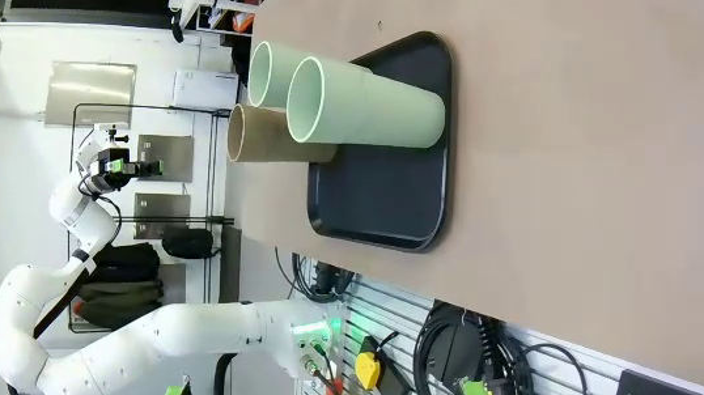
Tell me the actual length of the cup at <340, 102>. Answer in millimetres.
About 171 mm
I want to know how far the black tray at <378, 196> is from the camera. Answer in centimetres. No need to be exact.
About 62 cm
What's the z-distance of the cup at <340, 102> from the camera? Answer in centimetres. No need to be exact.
About 42 cm
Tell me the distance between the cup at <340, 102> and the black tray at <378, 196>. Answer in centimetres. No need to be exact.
About 21 cm
